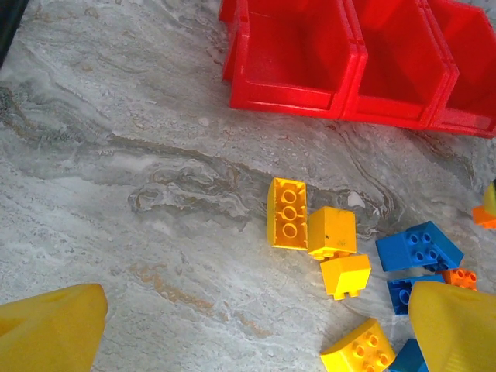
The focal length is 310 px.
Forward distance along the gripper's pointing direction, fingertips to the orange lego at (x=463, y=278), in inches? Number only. 6.7
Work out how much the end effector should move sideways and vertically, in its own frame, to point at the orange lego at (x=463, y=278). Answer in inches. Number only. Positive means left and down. -8.4, 5.7
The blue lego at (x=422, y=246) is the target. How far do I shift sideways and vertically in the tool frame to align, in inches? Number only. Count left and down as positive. -6.2, 4.0
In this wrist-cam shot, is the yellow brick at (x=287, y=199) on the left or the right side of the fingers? right
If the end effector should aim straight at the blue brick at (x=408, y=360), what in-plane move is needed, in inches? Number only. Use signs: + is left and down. -5.2, 6.9
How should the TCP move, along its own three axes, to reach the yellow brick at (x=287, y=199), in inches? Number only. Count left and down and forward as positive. -1.2, 2.5, 7.2
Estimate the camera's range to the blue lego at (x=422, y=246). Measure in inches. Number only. 11.2
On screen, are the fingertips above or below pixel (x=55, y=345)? above
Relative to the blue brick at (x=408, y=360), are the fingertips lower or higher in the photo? higher
